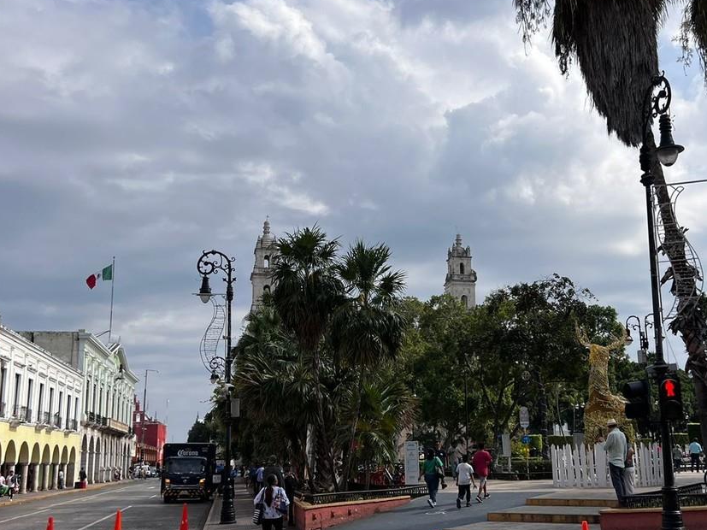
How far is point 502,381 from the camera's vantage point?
43559mm

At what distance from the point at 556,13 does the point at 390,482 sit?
20.1 meters

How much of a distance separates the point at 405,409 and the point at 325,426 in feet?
11.4

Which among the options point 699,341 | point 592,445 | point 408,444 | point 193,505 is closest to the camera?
point 699,341

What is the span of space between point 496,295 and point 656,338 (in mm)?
31391

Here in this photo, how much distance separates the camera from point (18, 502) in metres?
41.4

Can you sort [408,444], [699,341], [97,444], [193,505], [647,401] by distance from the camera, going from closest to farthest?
[647,401], [699,341], [408,444], [193,505], [97,444]

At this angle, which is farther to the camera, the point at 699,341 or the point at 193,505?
the point at 193,505

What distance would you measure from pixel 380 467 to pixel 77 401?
143 feet

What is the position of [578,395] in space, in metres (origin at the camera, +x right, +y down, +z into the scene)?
(14.31, 8.31, 46.73)

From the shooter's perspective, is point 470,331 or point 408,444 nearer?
point 408,444

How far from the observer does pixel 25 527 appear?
2426 cm

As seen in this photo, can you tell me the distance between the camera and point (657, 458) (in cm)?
2253

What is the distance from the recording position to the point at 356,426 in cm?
2421

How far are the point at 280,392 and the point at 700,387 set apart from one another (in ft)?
41.5

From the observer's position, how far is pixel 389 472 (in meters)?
31.7

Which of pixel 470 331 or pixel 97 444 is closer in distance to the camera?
pixel 470 331

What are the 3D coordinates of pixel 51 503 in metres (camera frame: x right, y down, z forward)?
(-14.92, 11.93, 38.78)

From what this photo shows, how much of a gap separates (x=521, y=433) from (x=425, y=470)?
29218mm

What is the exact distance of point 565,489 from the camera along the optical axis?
22.9 meters

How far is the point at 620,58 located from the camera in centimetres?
1668

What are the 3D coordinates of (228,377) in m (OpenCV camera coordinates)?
(-3.75, 3.43, 23.28)

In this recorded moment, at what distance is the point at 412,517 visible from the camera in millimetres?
19993
